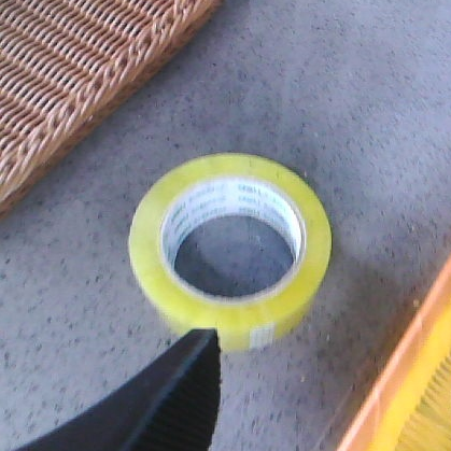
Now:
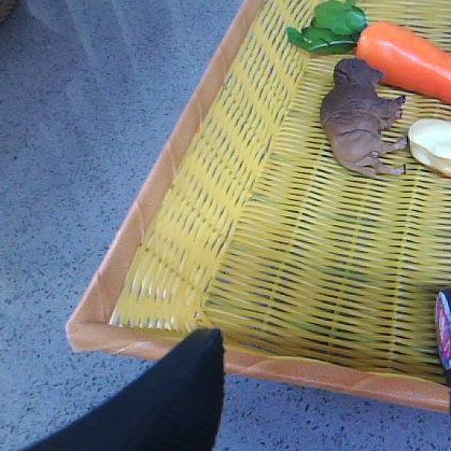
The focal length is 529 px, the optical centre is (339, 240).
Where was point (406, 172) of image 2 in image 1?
out of view
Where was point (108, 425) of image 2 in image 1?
on the gripper
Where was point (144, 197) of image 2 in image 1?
out of view
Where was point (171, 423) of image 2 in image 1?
on the gripper
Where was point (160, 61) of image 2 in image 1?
[358, 154]
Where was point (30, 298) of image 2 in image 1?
hidden
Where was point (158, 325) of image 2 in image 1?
out of view
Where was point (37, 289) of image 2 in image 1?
hidden
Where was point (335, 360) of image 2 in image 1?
out of view
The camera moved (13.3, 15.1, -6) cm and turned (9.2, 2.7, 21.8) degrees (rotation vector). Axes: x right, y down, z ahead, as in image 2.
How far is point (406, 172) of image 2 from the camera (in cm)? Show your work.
Same point in image 1: out of view, so can't triangulate
Depth: about 36.9 cm
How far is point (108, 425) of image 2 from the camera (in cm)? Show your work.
Same point in image 1: it moves with the camera, so can't triangulate
Depth: about 7.4 cm
